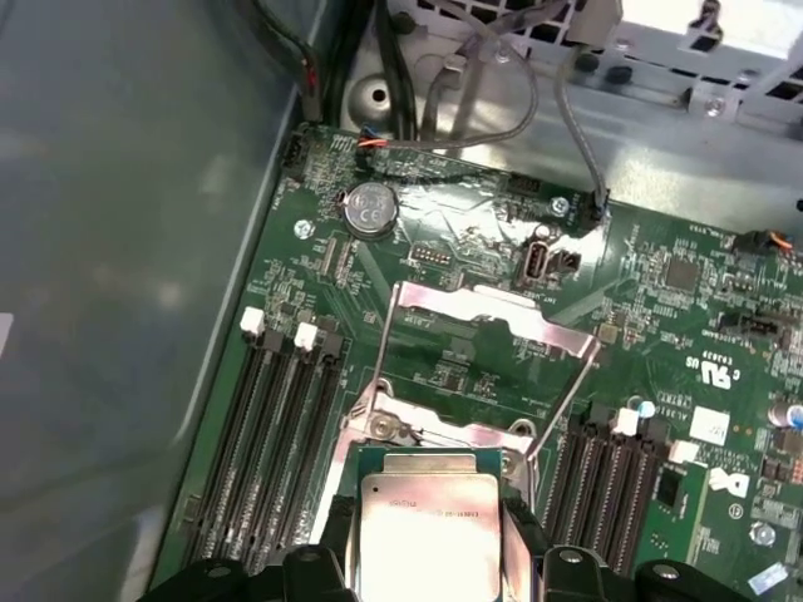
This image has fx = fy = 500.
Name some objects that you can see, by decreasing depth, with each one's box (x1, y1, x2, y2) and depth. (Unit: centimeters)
- black cable: [324, 0, 374, 127], 22.2 cm
- black cable: [390, 21, 418, 140], 21.3 cm
- black cable: [375, 0, 412, 139], 21.2 cm
- gray cable: [555, 45, 607, 209], 21.0 cm
- gray cable: [386, 0, 538, 150], 20.4 cm
- silver coin cell battery: [343, 182, 399, 240], 19.1 cm
- gray cable: [420, 0, 570, 140], 19.0 cm
- black memory slot: [243, 352, 315, 569], 18.8 cm
- black memory slot: [183, 341, 265, 567], 18.7 cm
- black memory slot: [213, 352, 289, 558], 18.7 cm
- black memory slot: [275, 361, 340, 547], 18.5 cm
- green computer motherboard: [153, 128, 803, 601], 18.3 cm
- metal CPU socket bracket: [311, 281, 601, 542], 18.3 cm
- black memory slot: [542, 431, 580, 538], 18.1 cm
- black memory slot: [561, 438, 606, 546], 18.0 cm
- black memory slot: [550, 434, 587, 543], 17.9 cm
- black memory slot: [582, 441, 632, 558], 17.8 cm
- black memory slot: [605, 441, 651, 573], 17.7 cm
- black memory slot: [610, 452, 660, 576], 17.7 cm
- black cable: [236, 0, 321, 122], 14.3 cm

